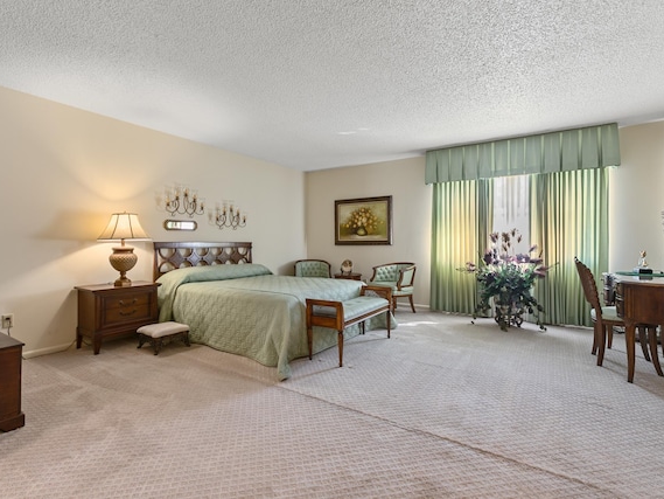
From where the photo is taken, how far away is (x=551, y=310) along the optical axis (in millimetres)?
4643

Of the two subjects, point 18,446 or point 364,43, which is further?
point 364,43

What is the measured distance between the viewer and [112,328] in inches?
137

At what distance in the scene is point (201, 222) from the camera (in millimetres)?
4950

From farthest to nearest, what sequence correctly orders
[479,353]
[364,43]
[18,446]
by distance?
1. [479,353]
2. [364,43]
3. [18,446]

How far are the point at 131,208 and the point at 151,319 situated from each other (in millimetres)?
1405

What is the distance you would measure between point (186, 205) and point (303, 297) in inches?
99.5

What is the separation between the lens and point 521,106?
3666mm

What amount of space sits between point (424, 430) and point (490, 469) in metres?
0.42

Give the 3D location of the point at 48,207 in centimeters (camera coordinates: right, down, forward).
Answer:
(-292, -43, 345)

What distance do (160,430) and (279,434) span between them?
0.72 metres

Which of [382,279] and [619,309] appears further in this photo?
[382,279]

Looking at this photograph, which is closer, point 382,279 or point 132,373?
point 132,373

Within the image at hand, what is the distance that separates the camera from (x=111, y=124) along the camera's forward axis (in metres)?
3.93

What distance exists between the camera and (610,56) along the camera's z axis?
2655 millimetres

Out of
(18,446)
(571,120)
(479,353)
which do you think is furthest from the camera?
(571,120)

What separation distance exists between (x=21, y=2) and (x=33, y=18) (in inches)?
5.5

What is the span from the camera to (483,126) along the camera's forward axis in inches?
169

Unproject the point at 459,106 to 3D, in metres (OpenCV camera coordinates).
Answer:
(1.37, -1.54, 3.66)

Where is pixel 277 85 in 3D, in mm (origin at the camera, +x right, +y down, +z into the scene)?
(-512, -1518, 3133)

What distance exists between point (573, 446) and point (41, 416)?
10.6 ft

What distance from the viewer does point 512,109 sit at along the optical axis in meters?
3.73

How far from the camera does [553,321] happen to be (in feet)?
15.1
